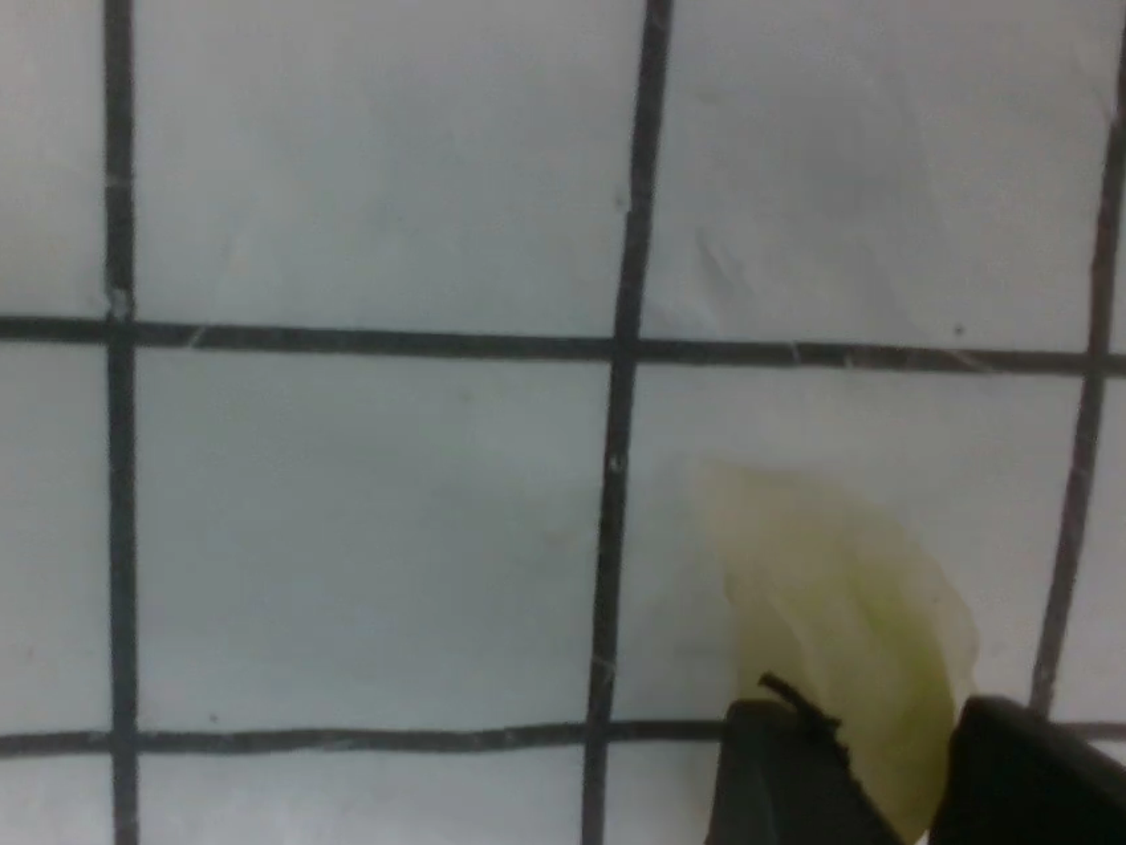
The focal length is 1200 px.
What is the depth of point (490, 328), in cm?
11.2
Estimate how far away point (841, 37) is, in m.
0.111
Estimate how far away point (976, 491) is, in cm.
12.2
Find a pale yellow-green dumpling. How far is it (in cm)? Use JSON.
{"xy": [854, 625], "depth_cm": 12.1}
